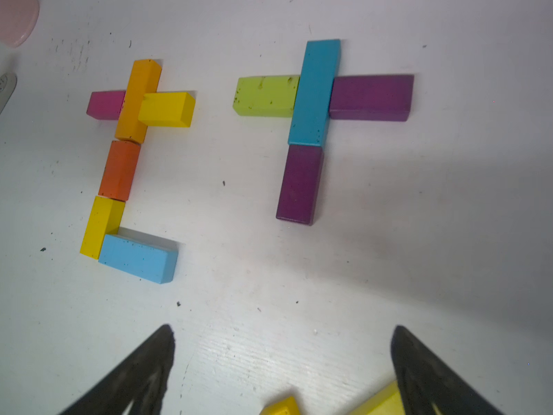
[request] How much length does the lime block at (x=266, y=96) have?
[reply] Approx. 5.8 centimetres.
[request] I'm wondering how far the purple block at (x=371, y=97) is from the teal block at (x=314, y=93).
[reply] Approx. 4.5 centimetres.
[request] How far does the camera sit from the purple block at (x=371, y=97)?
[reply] Approx. 17.9 centimetres.
